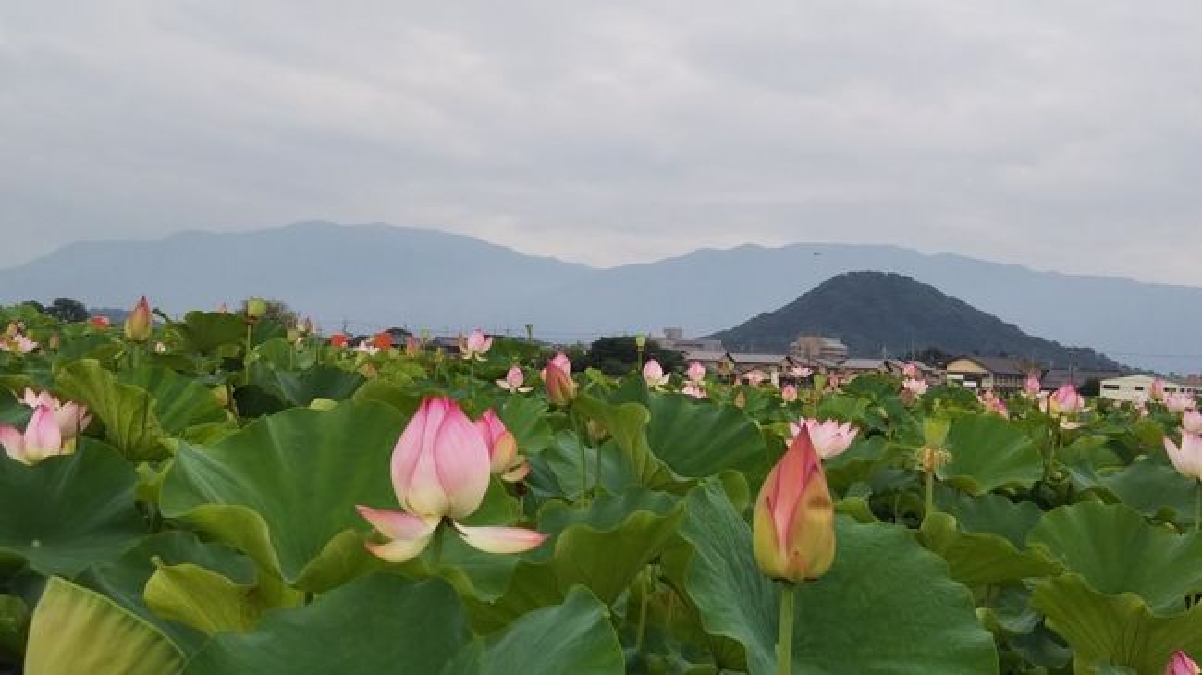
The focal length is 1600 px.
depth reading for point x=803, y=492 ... 141 centimeters
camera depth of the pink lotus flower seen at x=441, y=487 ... 143 centimeters
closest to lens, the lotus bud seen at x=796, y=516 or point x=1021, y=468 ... the lotus bud seen at x=796, y=516
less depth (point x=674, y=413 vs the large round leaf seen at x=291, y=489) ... the large round leaf seen at x=291, y=489
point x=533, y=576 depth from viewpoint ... 148 centimeters
